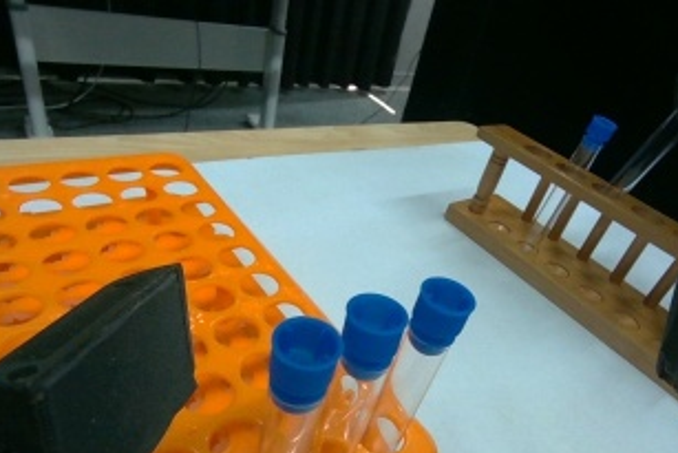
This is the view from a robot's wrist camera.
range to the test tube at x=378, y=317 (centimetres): 12.5
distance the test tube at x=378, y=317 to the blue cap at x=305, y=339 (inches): 0.8
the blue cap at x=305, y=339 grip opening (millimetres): 14
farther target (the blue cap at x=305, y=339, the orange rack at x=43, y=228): orange rack
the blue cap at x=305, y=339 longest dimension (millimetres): 23
